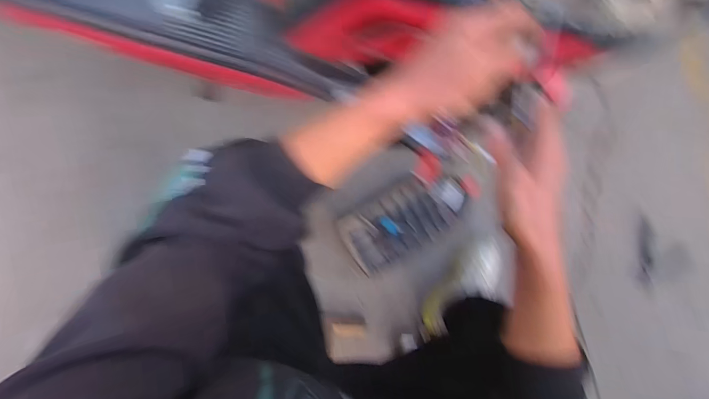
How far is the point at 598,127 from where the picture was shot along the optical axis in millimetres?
938

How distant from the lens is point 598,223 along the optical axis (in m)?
0.952

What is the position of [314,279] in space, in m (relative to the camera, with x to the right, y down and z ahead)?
(-0.089, 0.187, 0.862)

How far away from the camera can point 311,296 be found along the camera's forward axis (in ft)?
1.780

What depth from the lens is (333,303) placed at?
881mm

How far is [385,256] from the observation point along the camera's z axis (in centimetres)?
89.9

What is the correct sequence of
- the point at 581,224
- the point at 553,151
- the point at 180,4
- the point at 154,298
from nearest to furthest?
the point at 154,298 → the point at 553,151 → the point at 180,4 → the point at 581,224

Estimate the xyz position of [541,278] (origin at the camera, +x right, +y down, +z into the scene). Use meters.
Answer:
(0.178, 0.075, 0.336)

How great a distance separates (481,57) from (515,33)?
3.4 centimetres

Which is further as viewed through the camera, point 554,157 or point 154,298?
point 554,157

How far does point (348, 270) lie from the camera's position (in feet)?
2.912

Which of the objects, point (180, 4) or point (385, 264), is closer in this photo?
point (180, 4)

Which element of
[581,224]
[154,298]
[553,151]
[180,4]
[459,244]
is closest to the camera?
[154,298]

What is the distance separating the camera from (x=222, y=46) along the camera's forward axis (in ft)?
1.982

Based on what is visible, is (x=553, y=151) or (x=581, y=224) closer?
(x=553, y=151)

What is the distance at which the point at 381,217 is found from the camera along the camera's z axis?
88.8 centimetres

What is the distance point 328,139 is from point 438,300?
629 millimetres

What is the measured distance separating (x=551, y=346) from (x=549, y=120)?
215mm

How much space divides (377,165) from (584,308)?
713 mm

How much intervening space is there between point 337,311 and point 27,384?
72.3 centimetres

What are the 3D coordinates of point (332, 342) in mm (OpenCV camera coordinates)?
(-47, 335, 866)

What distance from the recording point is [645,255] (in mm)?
938

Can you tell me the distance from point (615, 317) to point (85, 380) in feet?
3.828
